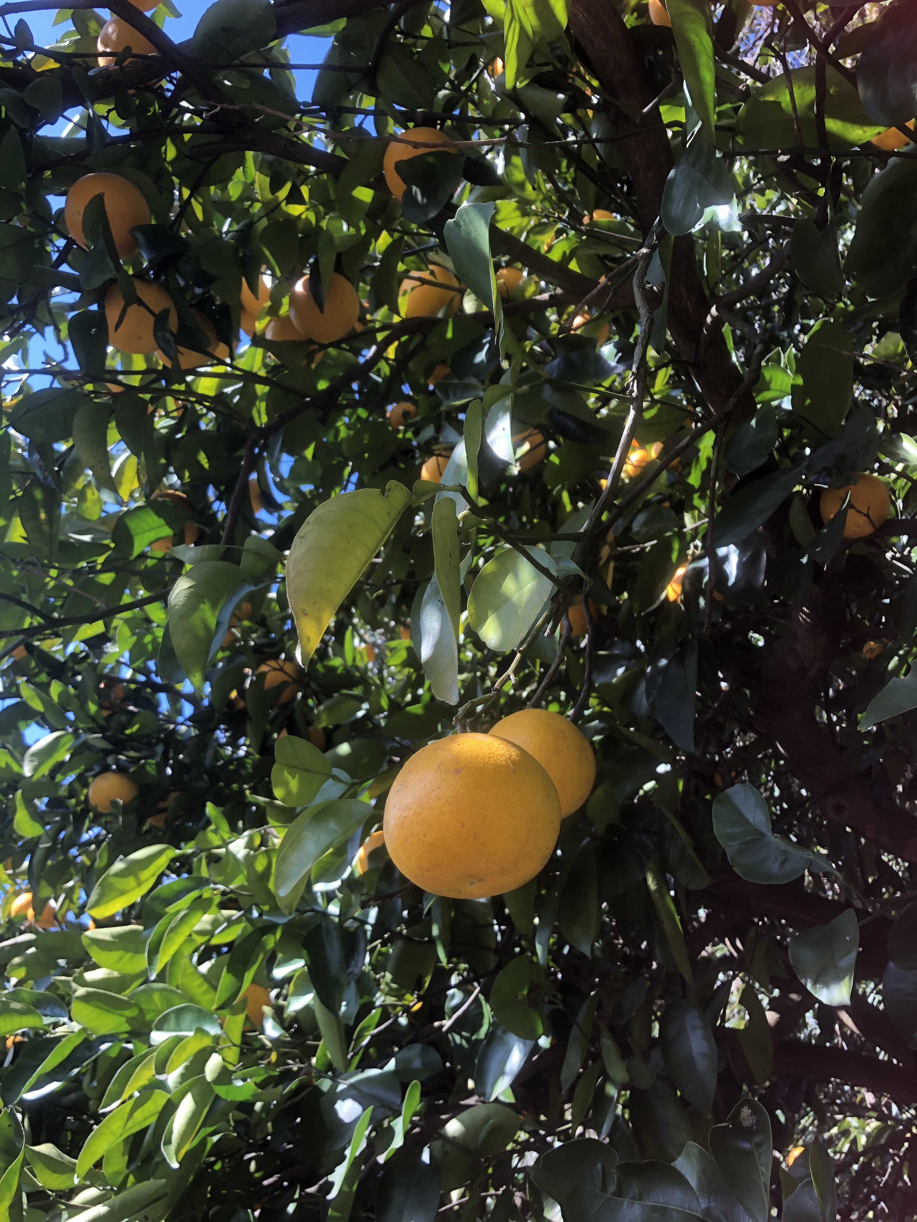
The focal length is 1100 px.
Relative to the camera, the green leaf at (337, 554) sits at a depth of 49 centimetres.
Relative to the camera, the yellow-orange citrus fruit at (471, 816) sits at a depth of 51 centimetres.
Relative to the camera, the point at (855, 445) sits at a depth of 68 centimetres.
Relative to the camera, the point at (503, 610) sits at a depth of 53 centimetres.
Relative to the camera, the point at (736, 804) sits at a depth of 59 centimetres.
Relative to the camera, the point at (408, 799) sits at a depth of 53 centimetres.
